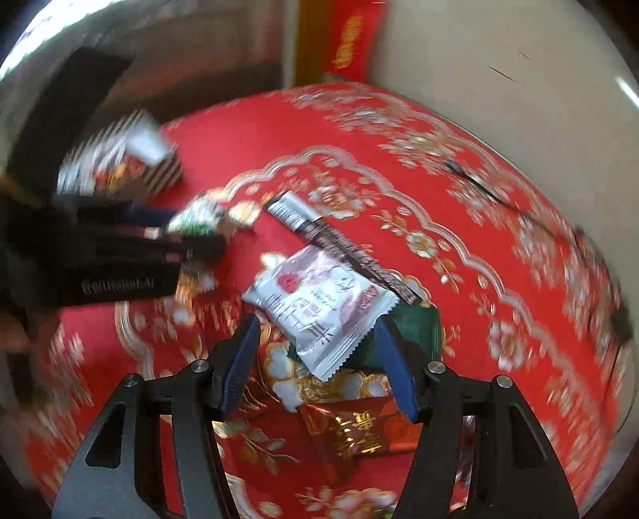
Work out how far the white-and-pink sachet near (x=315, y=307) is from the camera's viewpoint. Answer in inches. Around 5.4 in
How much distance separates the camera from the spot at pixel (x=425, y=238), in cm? Around 20.5 cm
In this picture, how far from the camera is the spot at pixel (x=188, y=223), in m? Around 0.161 m
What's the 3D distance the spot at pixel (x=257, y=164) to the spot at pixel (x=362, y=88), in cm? Around 37.3 cm
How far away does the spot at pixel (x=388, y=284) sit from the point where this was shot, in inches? Around 6.6 in
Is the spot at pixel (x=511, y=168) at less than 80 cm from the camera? Yes
